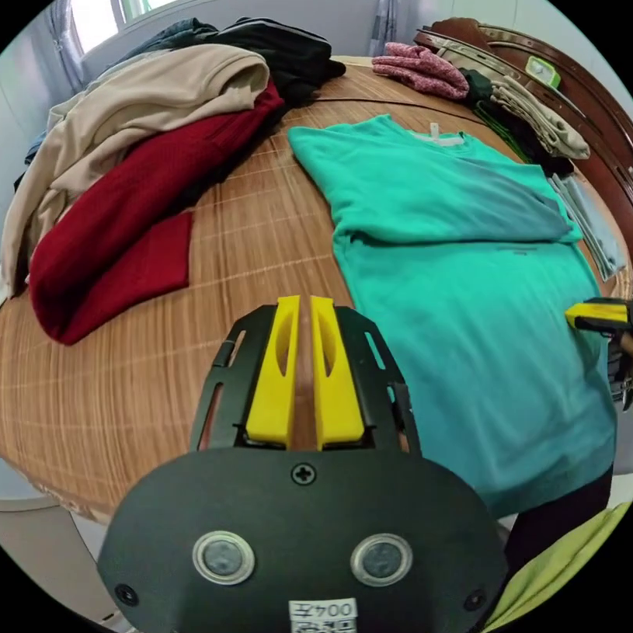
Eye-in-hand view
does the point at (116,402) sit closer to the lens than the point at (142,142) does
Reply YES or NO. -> YES
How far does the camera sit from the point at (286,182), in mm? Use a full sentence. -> Relative to the camera, the point at (286,182) sits at a depth of 275 mm.
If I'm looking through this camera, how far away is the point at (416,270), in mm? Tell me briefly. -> The camera depth at the point at (416,270) is 226 mm.
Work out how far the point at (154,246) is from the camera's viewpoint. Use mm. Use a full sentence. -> The camera sees the point at (154,246) at a depth of 222 mm.
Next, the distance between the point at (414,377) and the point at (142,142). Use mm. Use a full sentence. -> The 3D distance between the point at (414,377) and the point at (142,142) comes to 497 mm.
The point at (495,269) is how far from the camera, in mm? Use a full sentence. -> Measured from the camera, the point at (495,269) is 234 mm away.
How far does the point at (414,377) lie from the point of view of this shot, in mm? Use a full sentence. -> The point at (414,377) appears at a camera distance of 188 mm.
